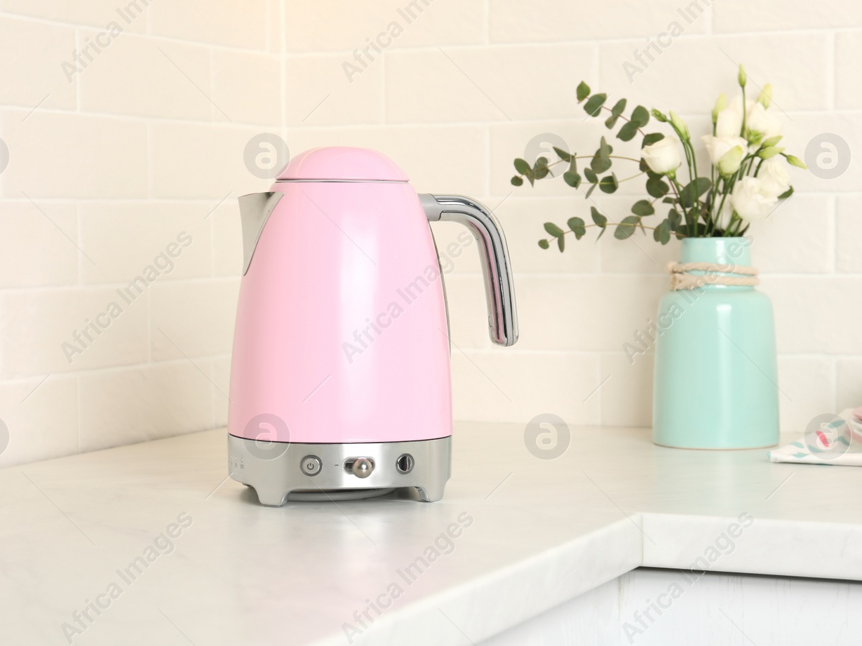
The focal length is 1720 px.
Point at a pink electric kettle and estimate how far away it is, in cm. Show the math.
Position in the image: (349, 332)
Edge pixels: (326, 496), (373, 153)
Span in the image = √((373 − 326)² + (496 − 153)²) = 346 px
Real span ≈ 25.1 cm
Depth = focal length × real span / span in the image = 1720 × 25.1 / 346 = 124.8 cm
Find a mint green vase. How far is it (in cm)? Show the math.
Position in the image: (716, 358)
Edge pixels: (716, 237), (716, 448)
Span in the image = 448 − 237 = 211 px
Real span ≈ 18.3 cm
Depth = focal length × real span / span in the image = 1720 × 18.3 / 211 = 149.2 cm
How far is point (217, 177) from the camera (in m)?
1.68
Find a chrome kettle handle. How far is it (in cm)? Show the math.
Position in the image: (489, 257)
Edge pixels: (455, 196), (515, 343)
Span in the image = √((515 − 455)² + (343 − 196)²) = 159 px
Real span ≈ 12.2 cm
Depth = focal length × real span / span in the image = 1720 × 12.2 / 159 = 132.0 cm
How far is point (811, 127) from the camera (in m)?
1.57
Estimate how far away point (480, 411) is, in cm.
170.5
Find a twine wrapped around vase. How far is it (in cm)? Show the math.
Position in the image: (710, 276)
Edge pixels: (668, 271), (757, 276)
Span in the image = √((757 − 668)² + (276 − 271)²) = 89 px
Real span ≈ 7.8 cm
Depth = focal length × real span / span in the image = 1720 × 7.8 / 89 = 150.7 cm
